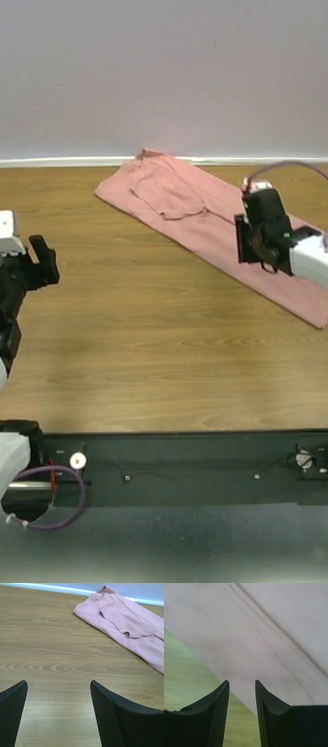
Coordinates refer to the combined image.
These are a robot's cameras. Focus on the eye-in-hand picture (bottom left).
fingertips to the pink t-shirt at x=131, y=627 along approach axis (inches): 12.8
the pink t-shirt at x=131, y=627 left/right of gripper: right
